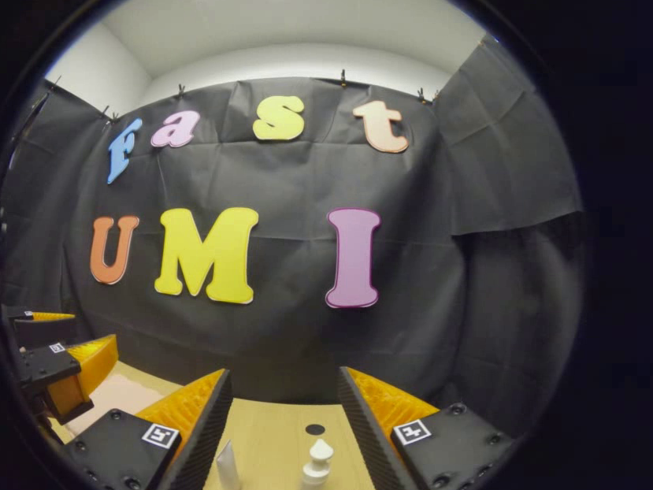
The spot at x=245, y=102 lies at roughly 910 millimeters from the camera.
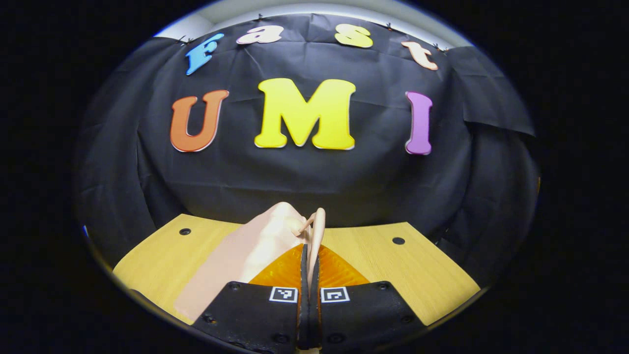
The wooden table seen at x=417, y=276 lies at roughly 266 millimeters from the camera.
